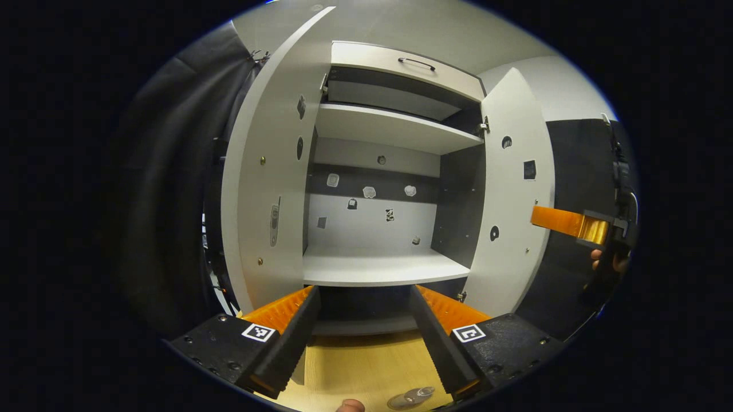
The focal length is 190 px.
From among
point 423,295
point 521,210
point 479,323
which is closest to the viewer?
point 479,323

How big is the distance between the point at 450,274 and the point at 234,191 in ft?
1.756

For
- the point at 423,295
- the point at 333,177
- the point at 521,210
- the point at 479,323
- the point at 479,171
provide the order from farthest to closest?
the point at 333,177, the point at 479,171, the point at 521,210, the point at 423,295, the point at 479,323

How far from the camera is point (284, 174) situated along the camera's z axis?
0.700ft

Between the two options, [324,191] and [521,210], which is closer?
[521,210]

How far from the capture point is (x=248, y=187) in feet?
0.391

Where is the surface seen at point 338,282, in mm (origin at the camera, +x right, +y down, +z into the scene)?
(-69, 200, 408)

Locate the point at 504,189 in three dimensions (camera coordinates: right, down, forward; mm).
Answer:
(352, -59, 370)

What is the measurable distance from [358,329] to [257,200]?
0.494 m

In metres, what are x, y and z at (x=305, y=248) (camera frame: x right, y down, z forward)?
(-0.216, 0.156, 0.609)

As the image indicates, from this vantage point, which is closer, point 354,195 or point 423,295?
point 423,295

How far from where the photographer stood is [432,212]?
722mm

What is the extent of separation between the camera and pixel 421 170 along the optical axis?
0.683 meters

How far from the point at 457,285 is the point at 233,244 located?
0.625 m

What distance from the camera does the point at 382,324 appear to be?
0.451 meters

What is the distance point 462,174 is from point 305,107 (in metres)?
0.527

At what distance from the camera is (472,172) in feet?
1.635

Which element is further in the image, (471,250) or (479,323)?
(471,250)

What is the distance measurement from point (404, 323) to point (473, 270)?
0.924ft

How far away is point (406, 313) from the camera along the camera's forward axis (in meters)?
0.504

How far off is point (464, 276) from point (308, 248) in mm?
544

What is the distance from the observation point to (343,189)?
663mm

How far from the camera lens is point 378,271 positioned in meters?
0.487
